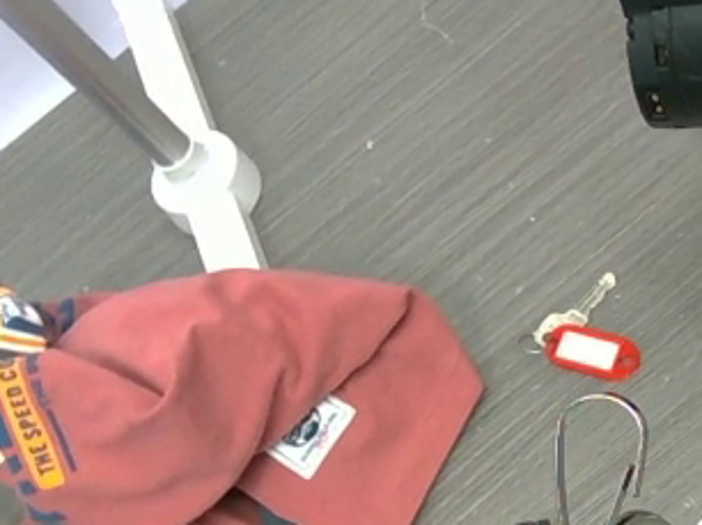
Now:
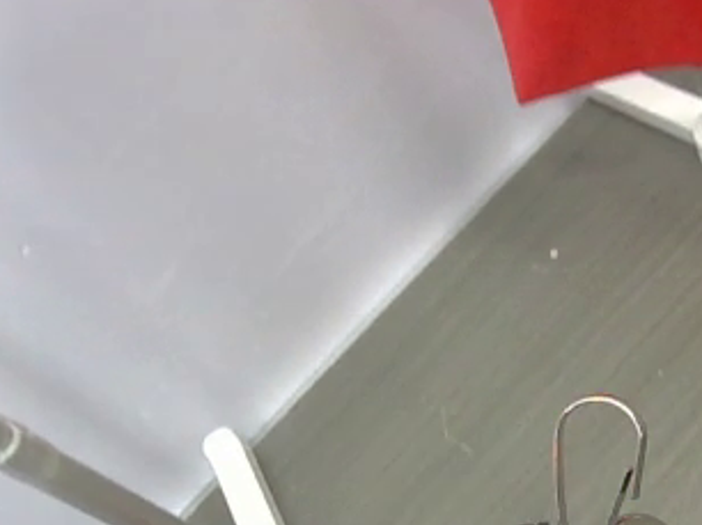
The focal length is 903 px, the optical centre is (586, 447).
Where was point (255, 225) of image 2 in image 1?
out of view
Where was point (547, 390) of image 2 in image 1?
out of view
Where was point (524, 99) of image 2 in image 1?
out of view
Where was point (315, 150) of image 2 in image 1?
out of view
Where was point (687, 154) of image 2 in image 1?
out of view
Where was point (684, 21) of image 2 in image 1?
out of view
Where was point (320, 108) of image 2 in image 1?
out of view
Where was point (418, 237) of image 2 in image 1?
out of view
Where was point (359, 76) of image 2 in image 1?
out of view
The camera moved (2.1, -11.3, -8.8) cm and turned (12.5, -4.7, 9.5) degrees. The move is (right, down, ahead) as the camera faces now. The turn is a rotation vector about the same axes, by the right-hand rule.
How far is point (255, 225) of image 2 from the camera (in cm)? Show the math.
Same point in image 1: out of view, so can't triangulate
Estimated depth ≈ 70.3 cm
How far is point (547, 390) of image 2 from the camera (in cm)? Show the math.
Same point in image 1: out of view, so can't triangulate
Estimated depth ≈ 67.0 cm
